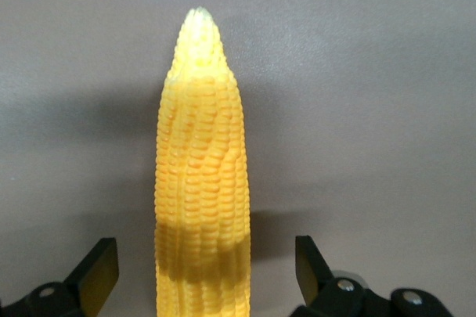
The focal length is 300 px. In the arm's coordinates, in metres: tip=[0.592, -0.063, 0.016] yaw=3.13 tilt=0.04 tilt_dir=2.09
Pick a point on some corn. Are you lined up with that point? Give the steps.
Corn: pixel (202, 196)
Where the gripper would land: (207, 240)
Error right in the picture ~ 0.000 m
Error up in the picture ~ 0.034 m
Picture right, in the arm's axes = (cos(yaw), sin(yaw)) = (cos(3.13), sin(3.13)) = (-1.000, 0.012)
Picture up, in the arm's axes = (-sin(yaw), cos(yaw)) = (-0.012, -1.000)
Move = error right * picture right + error up * picture up = 0.000 * (-1.000, 0.012) + 0.034 * (-0.012, -1.000) = (0.000, -0.034) m
Goal = tip + move = (0.592, -0.063) + (0.000, -0.034) = (0.592, -0.097) m
Distance to move = sqrt(0.000**2 + (-0.034)**2) = 0.034 m
Lined up (within 0.02 m)? 0.034 >= 0.02, so no
